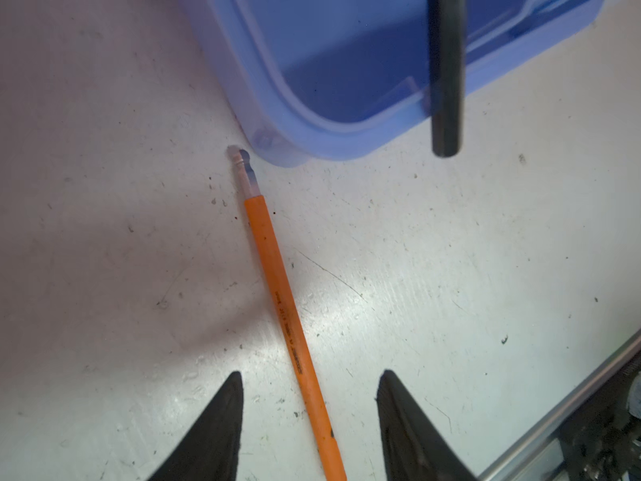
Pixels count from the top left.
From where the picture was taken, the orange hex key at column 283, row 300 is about 0.135 m away.
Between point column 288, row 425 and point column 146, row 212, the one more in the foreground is point column 146, row 212.
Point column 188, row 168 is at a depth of 0.125 m.
